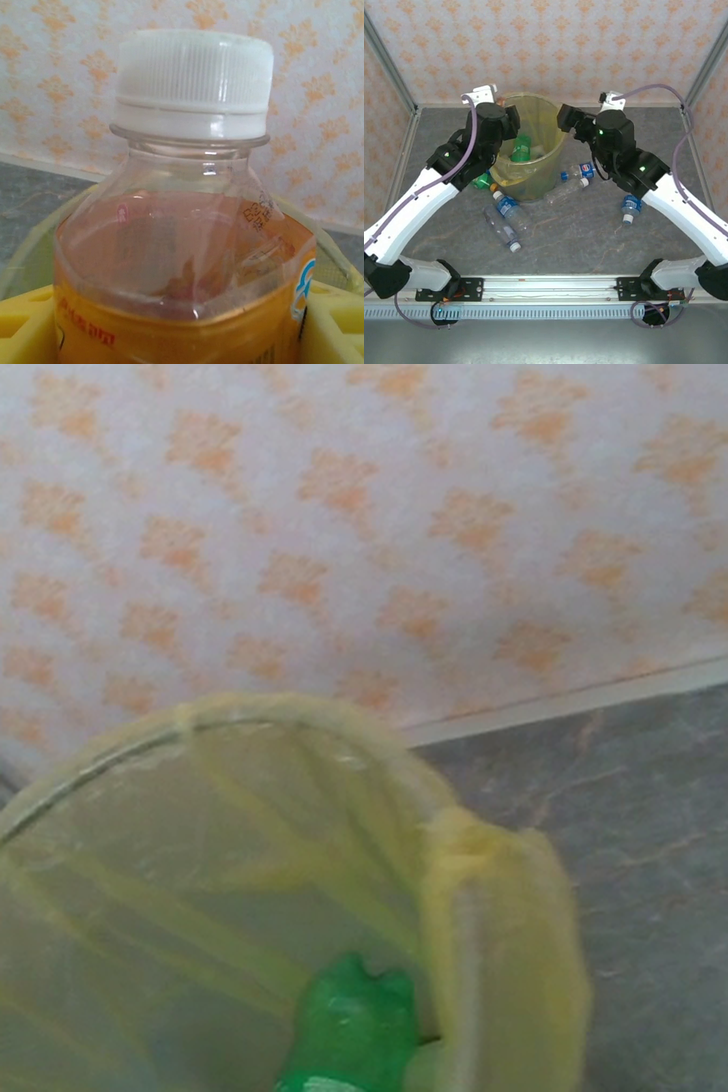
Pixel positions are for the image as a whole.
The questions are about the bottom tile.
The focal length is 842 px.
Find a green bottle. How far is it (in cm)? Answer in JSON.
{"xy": [351, 1073], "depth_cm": 37.8}
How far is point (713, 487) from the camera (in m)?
0.53
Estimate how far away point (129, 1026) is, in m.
0.38
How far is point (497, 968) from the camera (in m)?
0.21
